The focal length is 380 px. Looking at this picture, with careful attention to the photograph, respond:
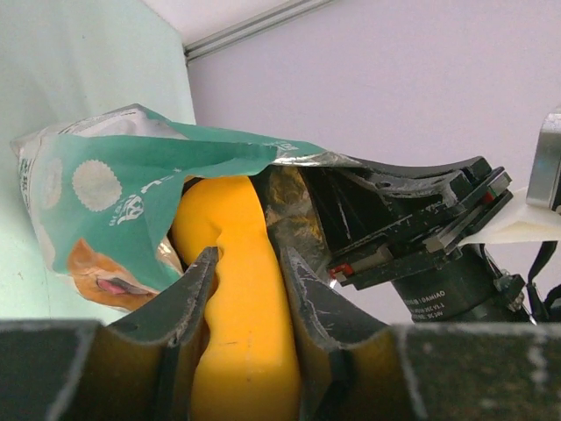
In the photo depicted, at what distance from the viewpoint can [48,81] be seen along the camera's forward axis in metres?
0.479

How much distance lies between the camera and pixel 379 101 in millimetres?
815

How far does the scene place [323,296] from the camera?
9.8cm

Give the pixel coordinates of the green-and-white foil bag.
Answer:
[119, 188]

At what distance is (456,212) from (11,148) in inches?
17.85

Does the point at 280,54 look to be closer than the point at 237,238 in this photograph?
No

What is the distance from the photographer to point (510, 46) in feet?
2.450

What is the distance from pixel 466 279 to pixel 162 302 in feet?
0.588

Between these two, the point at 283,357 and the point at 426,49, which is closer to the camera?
the point at 283,357

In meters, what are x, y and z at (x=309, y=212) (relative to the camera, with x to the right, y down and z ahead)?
(0.019, 0.001, 0.249)

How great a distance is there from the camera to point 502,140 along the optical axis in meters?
0.746

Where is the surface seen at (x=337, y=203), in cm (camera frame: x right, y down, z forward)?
(3.8, -0.5, 25.6)

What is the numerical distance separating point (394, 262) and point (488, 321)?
0.060 m

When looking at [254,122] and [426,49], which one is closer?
[426,49]

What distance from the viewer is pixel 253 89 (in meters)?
0.901

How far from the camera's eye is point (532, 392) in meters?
0.032

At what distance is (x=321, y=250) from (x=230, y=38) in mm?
808

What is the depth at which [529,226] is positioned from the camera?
0.181 metres
